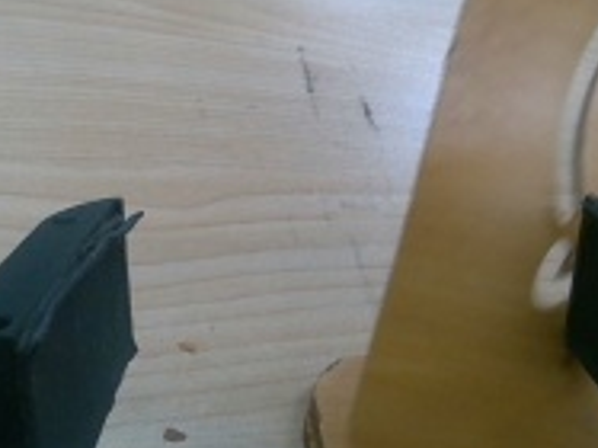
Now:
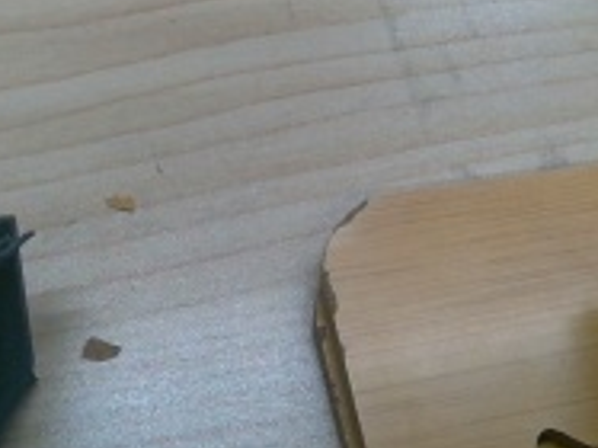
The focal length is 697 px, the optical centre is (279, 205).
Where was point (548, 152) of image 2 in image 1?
hidden
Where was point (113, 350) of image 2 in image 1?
[181, 436]
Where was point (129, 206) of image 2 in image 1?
[192, 349]
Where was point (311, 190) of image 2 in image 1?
[304, 350]
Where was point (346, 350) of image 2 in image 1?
[326, 445]
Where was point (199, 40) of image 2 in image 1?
[238, 248]
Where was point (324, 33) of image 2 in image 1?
[315, 252]
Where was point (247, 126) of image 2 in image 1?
[266, 306]
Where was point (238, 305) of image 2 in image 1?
[258, 416]
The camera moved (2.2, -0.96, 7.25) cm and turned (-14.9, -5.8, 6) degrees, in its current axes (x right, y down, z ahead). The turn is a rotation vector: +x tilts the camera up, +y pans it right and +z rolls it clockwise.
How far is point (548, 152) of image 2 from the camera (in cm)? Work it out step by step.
In image 1: hidden, so can't triangulate
Estimated depth ≈ 12.5 cm
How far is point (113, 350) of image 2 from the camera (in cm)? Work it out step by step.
In image 1: (181, 436)
Lens distortion: small
Corrected for the turn = (181, 436) rotated by (14.9, 5.8, -6) degrees = (270, 251)
Disparity in x = 270 - 113 = 157 px
Pixels from centre = 270 - 279 = -9 px
Depth = (focal length × move right - pixels from centre × move ahead) / disparity = (697 × 2.2 - (-9) × 7.25) / 157 = (1533.4 - (-65.25)) / 157 = 1598.65 / 157 = 10.2 cm
